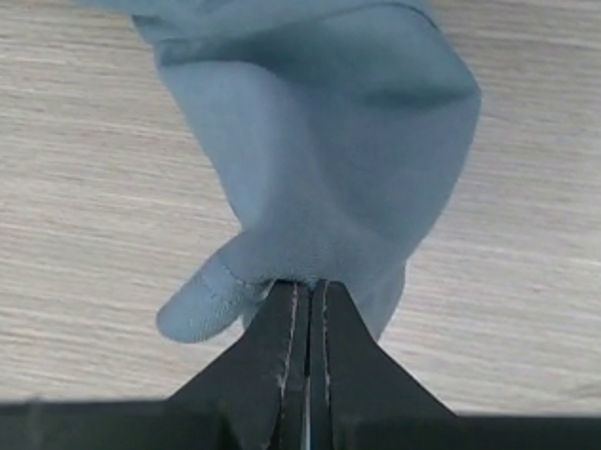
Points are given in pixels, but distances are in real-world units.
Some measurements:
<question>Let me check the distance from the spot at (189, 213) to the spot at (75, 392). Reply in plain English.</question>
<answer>The distance from the spot at (189, 213) to the spot at (75, 392) is 10.1 centimetres.</answer>
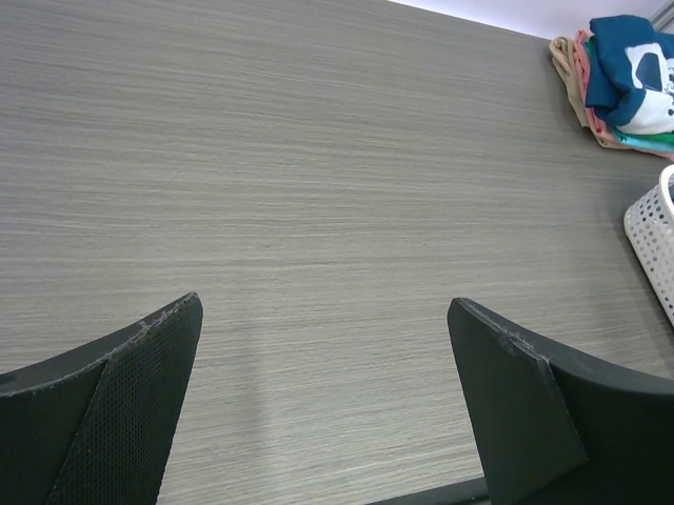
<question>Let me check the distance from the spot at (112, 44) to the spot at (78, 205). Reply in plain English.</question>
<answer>The distance from the spot at (112, 44) to the spot at (78, 205) is 21.3 centimetres.</answer>
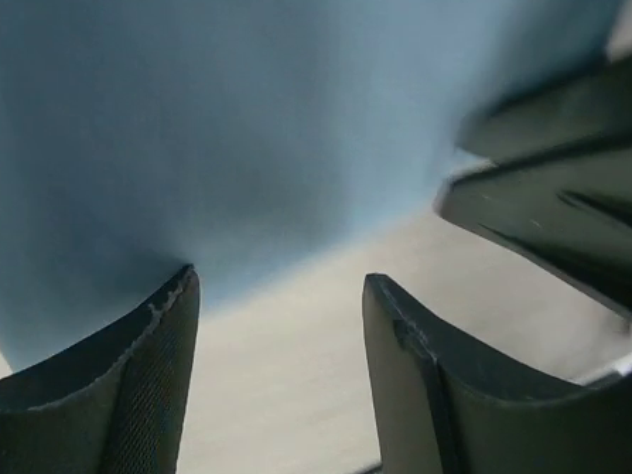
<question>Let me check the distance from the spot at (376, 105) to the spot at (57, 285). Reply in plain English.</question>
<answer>The distance from the spot at (376, 105) to the spot at (57, 285) is 11.4 centimetres.</answer>
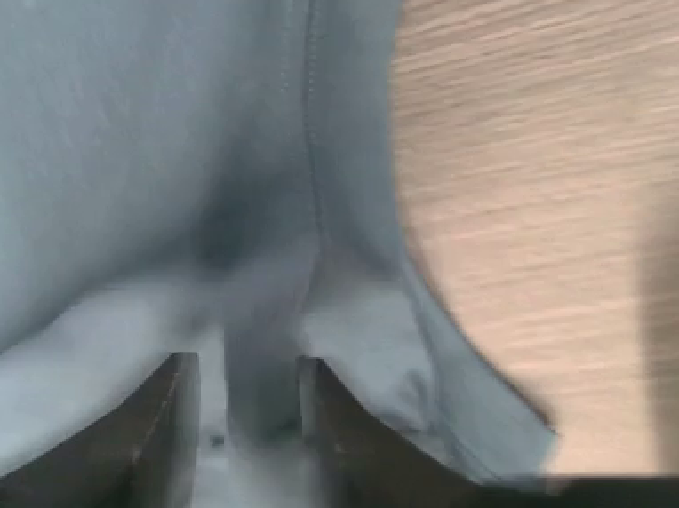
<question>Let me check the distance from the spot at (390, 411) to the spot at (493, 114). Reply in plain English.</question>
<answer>The distance from the spot at (390, 411) to the spot at (493, 114) is 9.7 centimetres.</answer>
